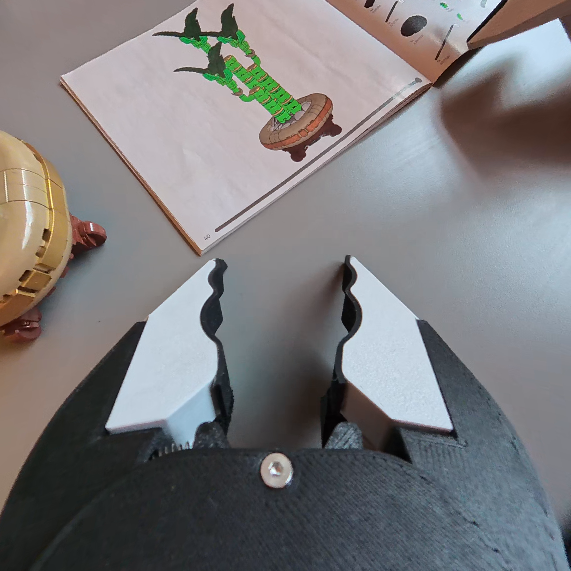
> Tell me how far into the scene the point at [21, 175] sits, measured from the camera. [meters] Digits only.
0.111
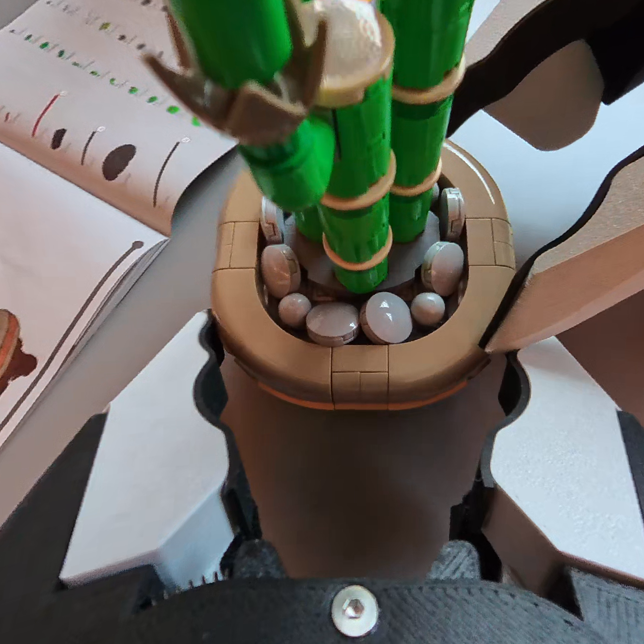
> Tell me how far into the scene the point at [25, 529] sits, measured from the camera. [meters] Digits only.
0.069
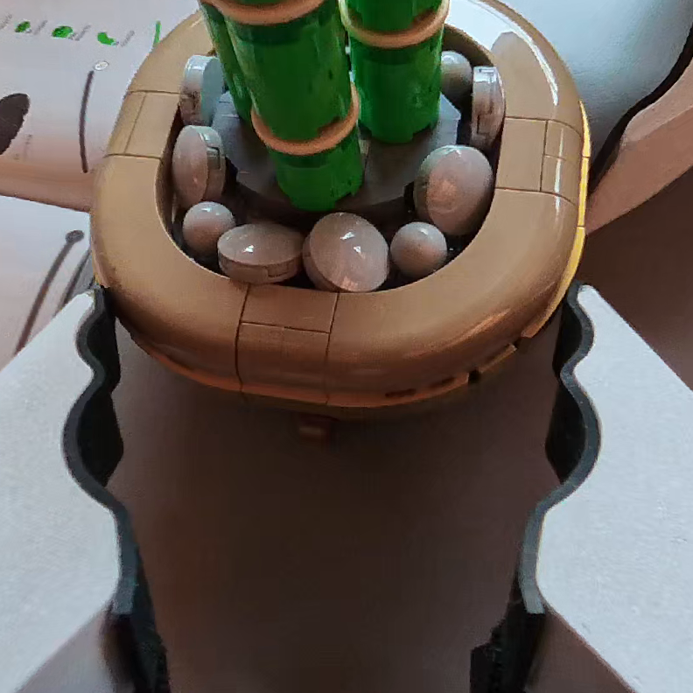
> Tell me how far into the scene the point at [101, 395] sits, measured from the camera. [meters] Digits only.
0.102
